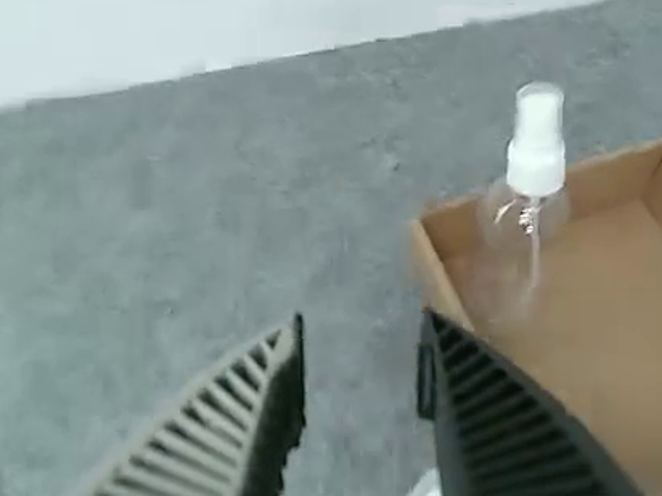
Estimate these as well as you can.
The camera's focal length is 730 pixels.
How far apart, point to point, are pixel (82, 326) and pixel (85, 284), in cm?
2.1 cm

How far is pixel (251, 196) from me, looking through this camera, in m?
0.379 m

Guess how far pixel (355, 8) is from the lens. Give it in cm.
43.3 cm

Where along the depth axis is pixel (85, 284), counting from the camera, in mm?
360 mm

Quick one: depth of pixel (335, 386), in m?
0.336 m

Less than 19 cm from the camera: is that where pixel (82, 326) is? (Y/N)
N

